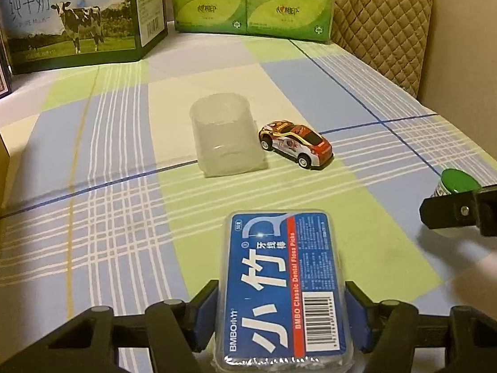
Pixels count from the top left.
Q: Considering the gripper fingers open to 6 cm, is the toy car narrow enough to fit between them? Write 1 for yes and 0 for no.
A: 1
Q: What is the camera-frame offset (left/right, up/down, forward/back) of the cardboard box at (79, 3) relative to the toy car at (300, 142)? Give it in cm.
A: left by 29.8 cm, up by 23.2 cm, forward by 7.4 cm
